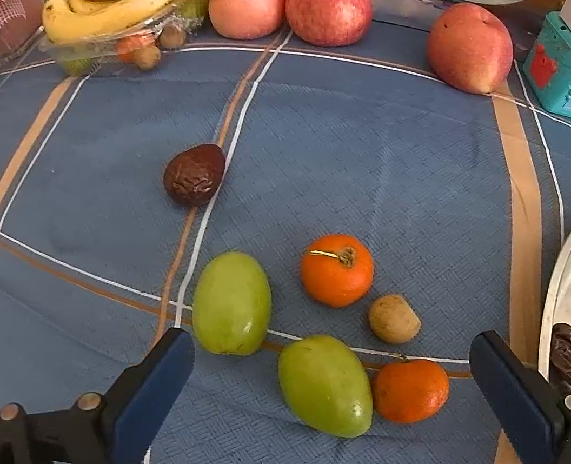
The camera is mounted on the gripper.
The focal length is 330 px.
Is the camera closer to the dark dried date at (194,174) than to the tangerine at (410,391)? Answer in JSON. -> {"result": false}
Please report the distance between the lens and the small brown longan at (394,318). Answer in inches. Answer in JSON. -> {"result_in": 5.7}
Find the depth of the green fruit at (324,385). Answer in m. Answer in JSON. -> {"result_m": 0.125}
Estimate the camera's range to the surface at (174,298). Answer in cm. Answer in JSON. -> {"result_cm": 17.5}
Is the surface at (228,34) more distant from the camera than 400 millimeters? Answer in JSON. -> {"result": false}
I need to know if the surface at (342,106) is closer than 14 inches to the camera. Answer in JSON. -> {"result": true}
